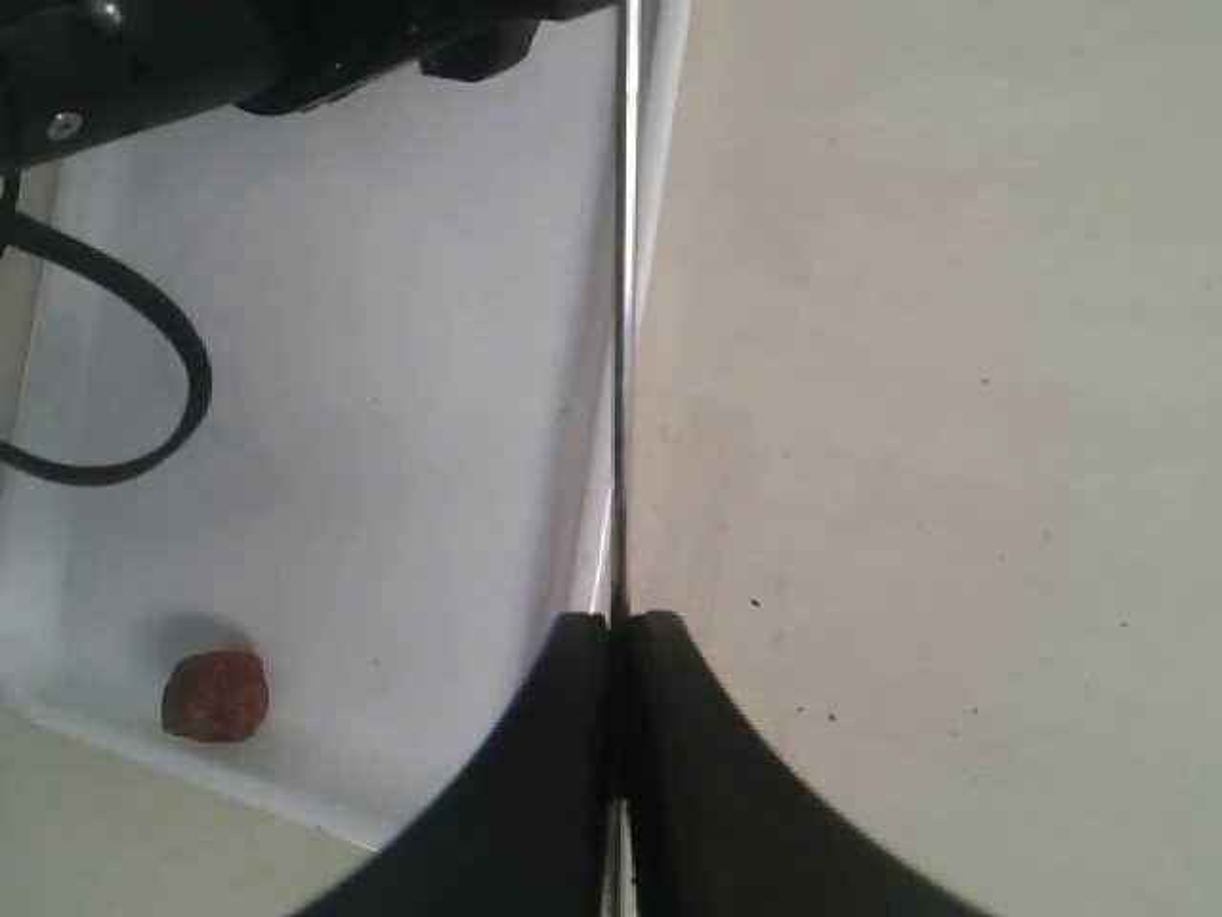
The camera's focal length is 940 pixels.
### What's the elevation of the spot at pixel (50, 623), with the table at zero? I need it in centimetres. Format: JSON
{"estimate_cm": 0.0}

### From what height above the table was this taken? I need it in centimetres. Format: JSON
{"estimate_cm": 20.2}

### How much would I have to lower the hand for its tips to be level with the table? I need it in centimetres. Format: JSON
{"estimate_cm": 8.8}

